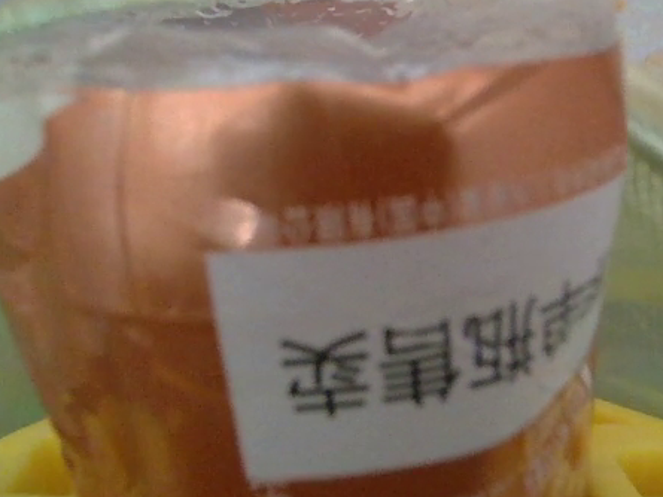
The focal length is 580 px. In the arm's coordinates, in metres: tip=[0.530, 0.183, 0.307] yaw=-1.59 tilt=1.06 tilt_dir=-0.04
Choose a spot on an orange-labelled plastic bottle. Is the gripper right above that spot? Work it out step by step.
Orange-labelled plastic bottle: pixel (304, 290)
Going straight down, the gripper lands at: (373, 414)
Error right in the picture ≈ -0.007 m
Error up in the picture ≈ -0.004 m
Picture right, in the arm's axes = (cos(yaw), sin(yaw)) = (cos(-1.59), sin(-1.59)) = (-0.019, -1.000)
Picture up, in the arm's axes = (-sin(yaw), cos(yaw)) = (1.000, -0.019)
Move = error right * picture right + error up * picture up = -0.007 * (-0.019, -1.000) + (-0.004) * (1.000, -0.019) = (-0.004, 0.007) m
New position = tip + move = (0.530, 0.183) + (-0.004, 0.007) = (0.526, 0.190) m
Distance to move = sqrt((-0.004)^2 + 0.007^2) = 0.008 m
Lined up (within 0.02 m)? 0.008 < 0.02, so yes
